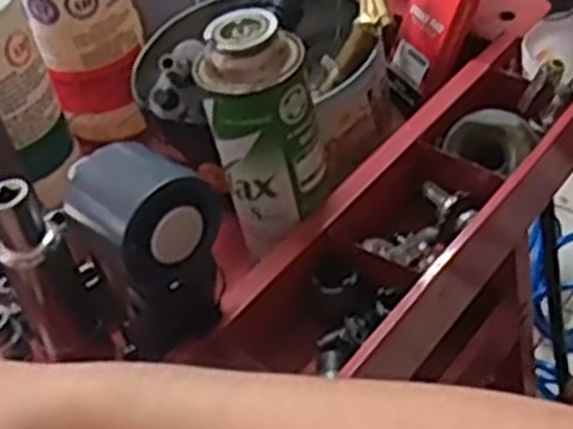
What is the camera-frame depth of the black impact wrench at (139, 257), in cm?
49.8
